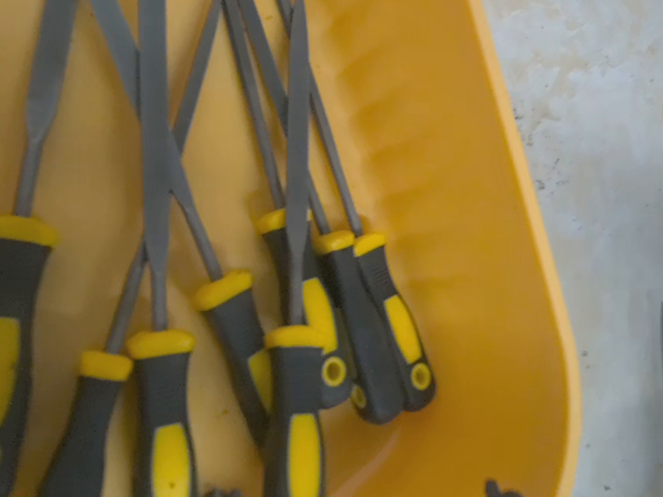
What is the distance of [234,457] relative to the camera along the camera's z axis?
0.163m

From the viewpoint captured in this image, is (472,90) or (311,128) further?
(311,128)

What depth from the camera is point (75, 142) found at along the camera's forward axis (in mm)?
141

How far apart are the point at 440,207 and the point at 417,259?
22 mm

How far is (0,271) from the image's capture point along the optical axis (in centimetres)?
12.3

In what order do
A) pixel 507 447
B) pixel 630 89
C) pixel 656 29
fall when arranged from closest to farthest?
pixel 507 447, pixel 630 89, pixel 656 29

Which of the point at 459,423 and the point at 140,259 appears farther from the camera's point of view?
the point at 459,423

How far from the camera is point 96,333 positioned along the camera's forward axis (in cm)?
14.3

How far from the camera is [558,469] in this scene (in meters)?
0.152

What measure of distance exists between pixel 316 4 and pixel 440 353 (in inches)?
4.96

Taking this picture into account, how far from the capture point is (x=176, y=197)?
0.151 metres

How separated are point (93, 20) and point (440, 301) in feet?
0.450

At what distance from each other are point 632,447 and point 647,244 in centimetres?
11.2

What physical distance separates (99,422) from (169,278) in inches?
1.54

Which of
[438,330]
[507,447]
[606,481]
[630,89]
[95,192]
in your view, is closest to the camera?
[95,192]

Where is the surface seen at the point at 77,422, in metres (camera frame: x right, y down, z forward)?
(-0.061, 0.039, 0.131)

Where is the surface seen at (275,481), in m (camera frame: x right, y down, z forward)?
(-0.014, 0.057, 0.143)

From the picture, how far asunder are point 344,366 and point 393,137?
0.073 metres

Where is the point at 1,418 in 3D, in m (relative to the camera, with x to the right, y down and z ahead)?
(-0.072, 0.035, 0.120)

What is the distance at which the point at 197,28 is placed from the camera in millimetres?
162

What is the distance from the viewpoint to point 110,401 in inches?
5.31

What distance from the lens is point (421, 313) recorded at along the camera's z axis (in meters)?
0.193

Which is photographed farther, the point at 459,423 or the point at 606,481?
the point at 606,481
